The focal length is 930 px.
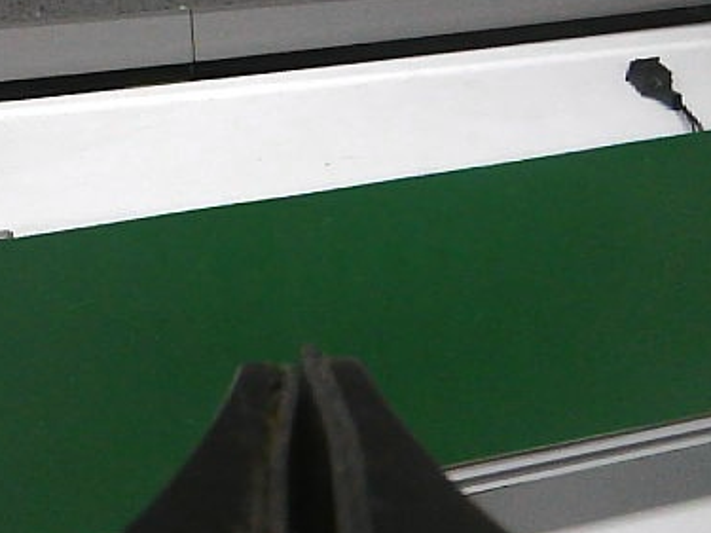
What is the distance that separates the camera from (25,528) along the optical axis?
1.047ft

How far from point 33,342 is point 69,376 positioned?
2.3 cm

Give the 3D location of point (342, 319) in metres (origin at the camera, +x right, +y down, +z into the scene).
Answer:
(-0.006, 0.022, 0.387)

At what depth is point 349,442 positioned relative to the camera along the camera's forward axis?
0.301ft

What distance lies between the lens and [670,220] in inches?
17.15

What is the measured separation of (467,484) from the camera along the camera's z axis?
35.4cm

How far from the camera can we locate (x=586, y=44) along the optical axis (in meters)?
0.64

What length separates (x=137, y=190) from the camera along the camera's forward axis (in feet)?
1.72

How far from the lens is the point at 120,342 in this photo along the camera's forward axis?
1.220 feet

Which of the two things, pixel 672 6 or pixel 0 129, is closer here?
pixel 0 129

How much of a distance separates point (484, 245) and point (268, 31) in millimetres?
243

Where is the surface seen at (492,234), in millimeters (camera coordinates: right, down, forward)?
(61, -15, 423)

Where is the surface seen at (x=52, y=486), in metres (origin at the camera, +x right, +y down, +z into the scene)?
(-0.108, 0.078, 0.330)

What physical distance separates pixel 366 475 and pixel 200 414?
0.28 m

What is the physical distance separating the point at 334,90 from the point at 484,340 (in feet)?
0.86

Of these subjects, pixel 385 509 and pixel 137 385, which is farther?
pixel 137 385

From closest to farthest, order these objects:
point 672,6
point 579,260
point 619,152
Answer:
point 579,260
point 619,152
point 672,6

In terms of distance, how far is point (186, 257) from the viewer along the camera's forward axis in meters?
0.40

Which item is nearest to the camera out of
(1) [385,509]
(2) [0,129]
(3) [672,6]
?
(1) [385,509]

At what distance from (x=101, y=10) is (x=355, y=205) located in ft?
0.72

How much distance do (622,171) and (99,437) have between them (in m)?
0.27

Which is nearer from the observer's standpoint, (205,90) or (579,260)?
(579,260)

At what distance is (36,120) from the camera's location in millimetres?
556
